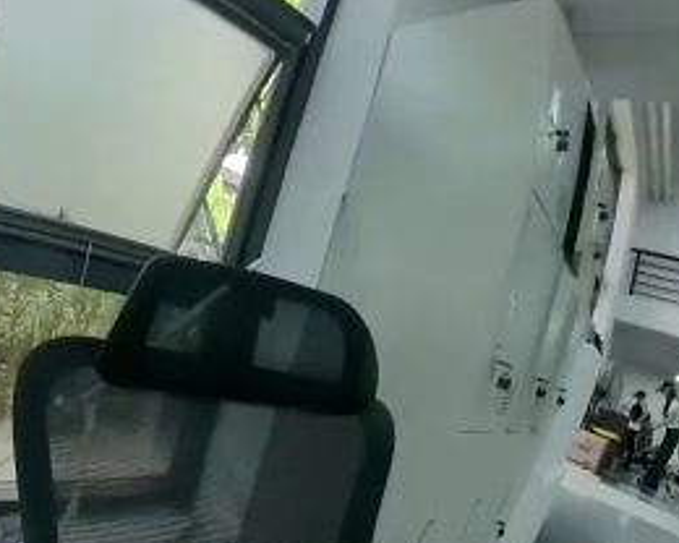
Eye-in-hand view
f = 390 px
closer one? the spot at pixel (x=497, y=442) / the chair located at (x=207, y=437)
(A) the spot at pixel (x=497, y=442)
(B) the chair located at (x=207, y=437)
-> B
what depth is the spot at pixel (x=30, y=494) at
(A) 11.2 inches
(B) 7.5 inches
(C) 16.8 inches
-> A
Under 16 inches from the camera, the spot at pixel (x=406, y=251)?
(A) Yes
(B) No
-> B
How far from the spot at pixel (x=497, y=442) is the spot at pixel (x=30, y=494)?
(A) 35.0 inches
(B) 19.5 inches
-> A
What is the depth value of the spot at pixel (x=181, y=77)?
(A) 21.5 inches
(B) 42.6 inches
(C) 15.3 inches
(D) 30.3 inches
-> B
